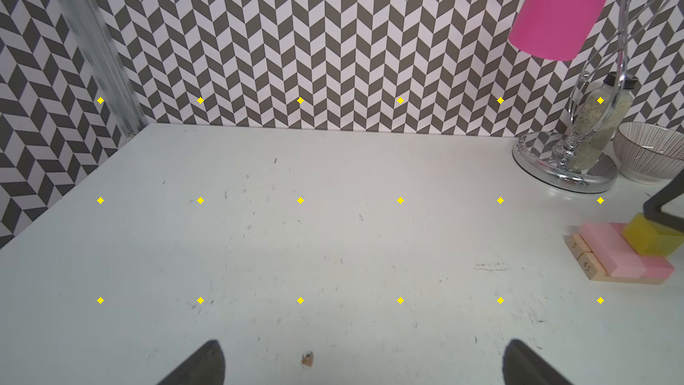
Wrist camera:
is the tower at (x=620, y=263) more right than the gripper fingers Yes.
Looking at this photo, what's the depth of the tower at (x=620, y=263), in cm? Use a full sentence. The range from the camera to the tower at (x=620, y=263) is 28.3 cm.
